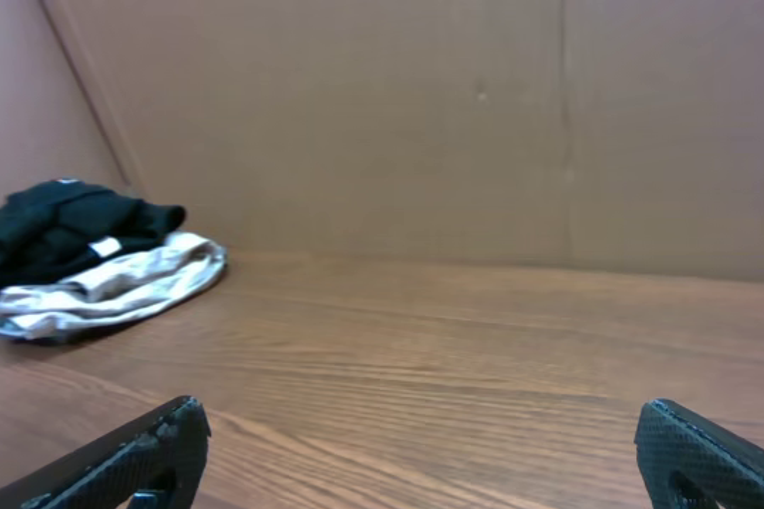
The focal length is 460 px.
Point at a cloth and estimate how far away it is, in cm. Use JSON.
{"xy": [128, 289], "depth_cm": 63.7}
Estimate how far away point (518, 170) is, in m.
0.603
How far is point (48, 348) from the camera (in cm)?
59.4
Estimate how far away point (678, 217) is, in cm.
55.3
